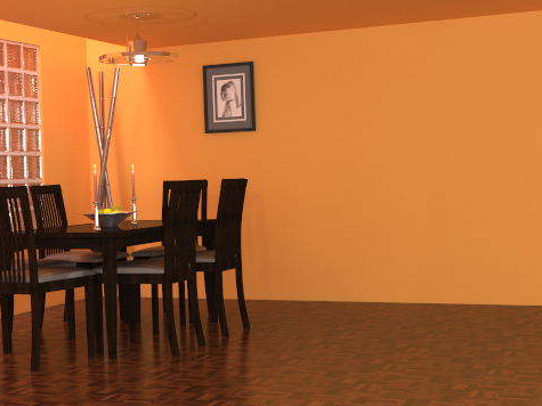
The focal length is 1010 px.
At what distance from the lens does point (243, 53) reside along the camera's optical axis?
6.65 meters

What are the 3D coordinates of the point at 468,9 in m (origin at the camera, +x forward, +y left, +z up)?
(5.83, -1.12, 1.10)

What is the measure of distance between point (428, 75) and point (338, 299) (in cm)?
150

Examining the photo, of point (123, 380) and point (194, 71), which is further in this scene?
point (194, 71)

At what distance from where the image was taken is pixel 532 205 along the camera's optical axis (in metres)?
6.04

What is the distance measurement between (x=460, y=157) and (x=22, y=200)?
2.91m

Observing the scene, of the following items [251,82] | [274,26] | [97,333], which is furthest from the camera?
[251,82]

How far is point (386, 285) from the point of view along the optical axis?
637 cm

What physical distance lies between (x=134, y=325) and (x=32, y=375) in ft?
2.93

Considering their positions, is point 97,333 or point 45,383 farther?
point 97,333

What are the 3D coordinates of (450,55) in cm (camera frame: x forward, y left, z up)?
(618, -107, 89)

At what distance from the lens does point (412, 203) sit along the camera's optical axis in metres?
6.29

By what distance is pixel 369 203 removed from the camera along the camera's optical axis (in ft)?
20.9

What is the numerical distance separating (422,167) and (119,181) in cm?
212

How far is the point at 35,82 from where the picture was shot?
21.3ft

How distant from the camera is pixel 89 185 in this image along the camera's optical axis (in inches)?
279

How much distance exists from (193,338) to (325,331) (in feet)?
2.24

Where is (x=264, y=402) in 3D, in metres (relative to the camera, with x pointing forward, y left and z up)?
(3.65, 0.03, -0.71)

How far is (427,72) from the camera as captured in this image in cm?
623

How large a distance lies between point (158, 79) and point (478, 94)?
7.05ft

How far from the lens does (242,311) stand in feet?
17.8

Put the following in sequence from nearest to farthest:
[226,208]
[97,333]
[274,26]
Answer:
[97,333], [226,208], [274,26]

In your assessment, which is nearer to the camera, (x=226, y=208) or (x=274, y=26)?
(x=226, y=208)
